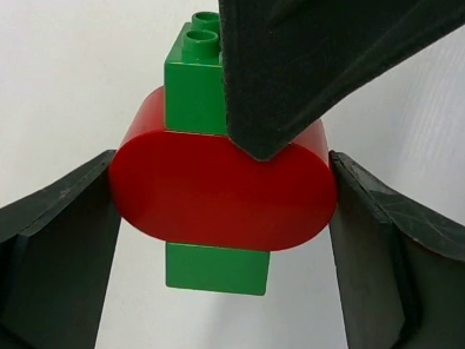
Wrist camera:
Q: Give me the longest visible dimension of the attached green brick @ column 212, row 269. [millimeters]
A: 30
Q: Give the depth of the attached green brick @ column 212, row 269 relative to the camera. [millimeters]
A: 138
